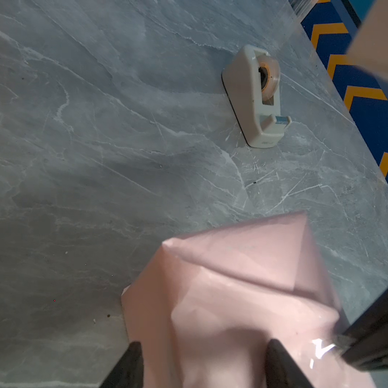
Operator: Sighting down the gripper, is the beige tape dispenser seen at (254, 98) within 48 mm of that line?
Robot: no
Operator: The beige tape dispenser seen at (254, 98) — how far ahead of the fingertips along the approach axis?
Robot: That'd be 27.6 cm.
